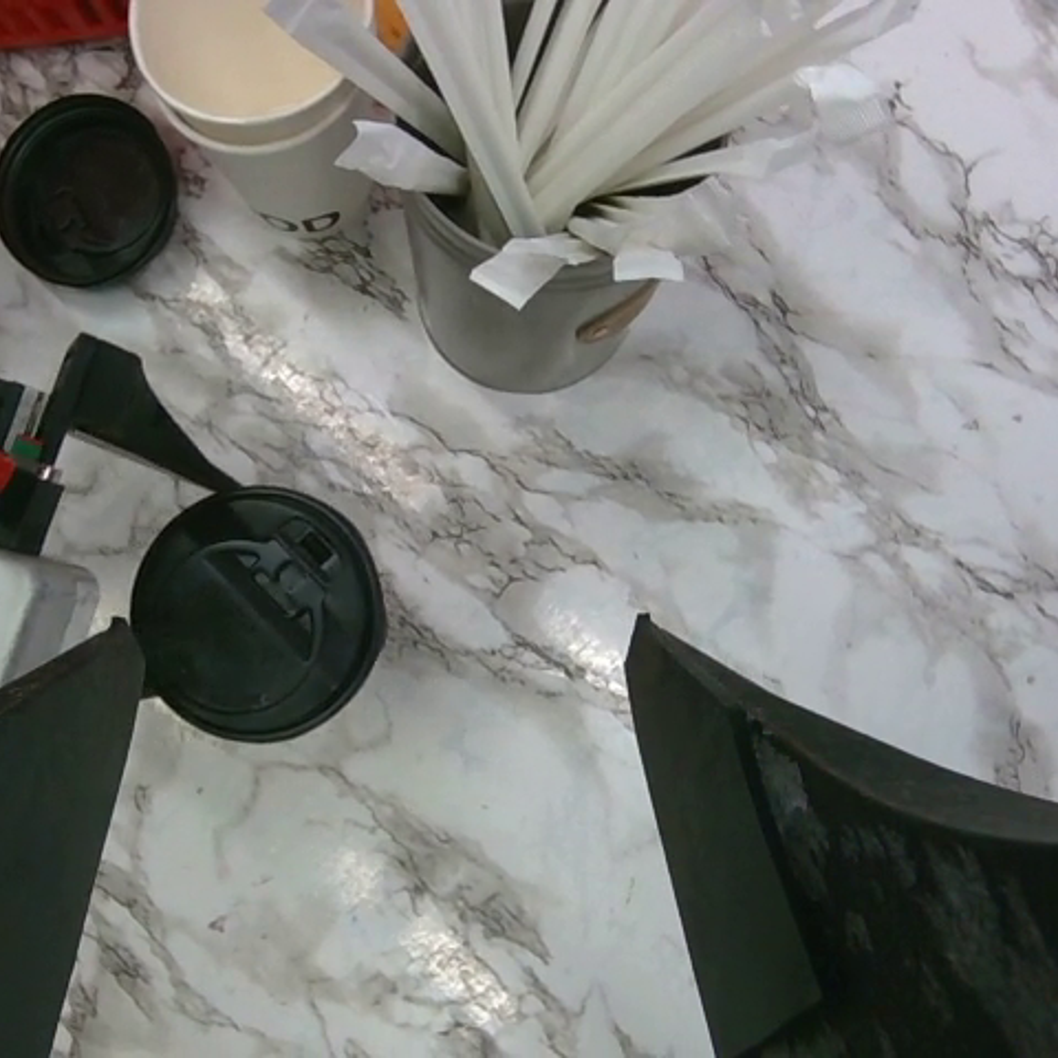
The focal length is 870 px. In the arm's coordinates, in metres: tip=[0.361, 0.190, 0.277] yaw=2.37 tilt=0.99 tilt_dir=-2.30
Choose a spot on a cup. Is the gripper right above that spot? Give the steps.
Cup: pixel (274, 144)
Going straight down, the gripper lands at: (438, 639)
Offset right in the image: about -0.054 m
Offset up in the image: about 0.182 m
Image right, in the arm's axes = (cos(yaw), sin(yaw)) = (cos(2.37), sin(2.37)) = (-0.717, 0.697)
Image up, in the arm's axes = (-sin(yaw), cos(yaw)) = (-0.697, -0.717)
Move = offset right * image right + offset up * image up = -0.054 * (-0.717, 0.697) + 0.182 * (-0.697, -0.717) = (-0.088, -0.168) m
Target = tip + move = (0.361, 0.190) + (-0.088, -0.168) = (0.273, 0.022) m
Length of the move = sqrt((-0.088)^2 + (-0.168)^2) = 0.190 m
Lined up (within 0.02 m)? 0.190 >= 0.02, so no
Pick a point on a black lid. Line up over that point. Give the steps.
Black lid: pixel (84, 175)
Going straight down, the gripper lands at: (438, 639)
Offset right in the image: about -0.172 m
Offset up in the image: about 0.229 m
Image right, in the arm's axes = (cos(yaw), sin(yaw)) = (cos(2.37), sin(2.37)) = (-0.717, 0.697)
Image up, in the arm's axes = (-sin(yaw), cos(yaw)) = (-0.697, -0.717)
Move = offset right * image right + offset up * image up = -0.172 * (-0.717, 0.697) + 0.229 * (-0.697, -0.717) = (-0.036, -0.284) m
Target = tip + move = (0.361, 0.190) + (-0.036, -0.284) = (0.325, -0.094) m
Length of the move = sqrt((-0.036)^2 + (-0.284)^2) = 0.286 m
Lined up before the move (within 0.02 m)? 0.286 >= 0.02, so no
